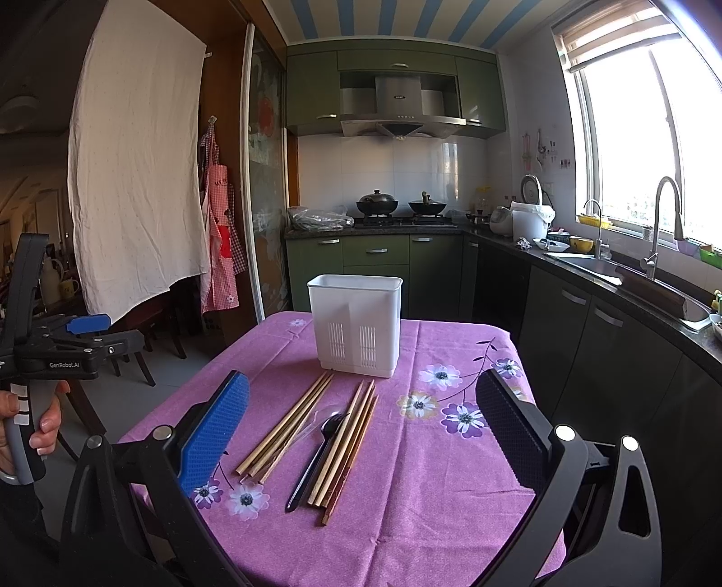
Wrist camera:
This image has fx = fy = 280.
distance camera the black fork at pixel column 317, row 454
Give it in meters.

0.301 m

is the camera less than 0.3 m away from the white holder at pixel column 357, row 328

no

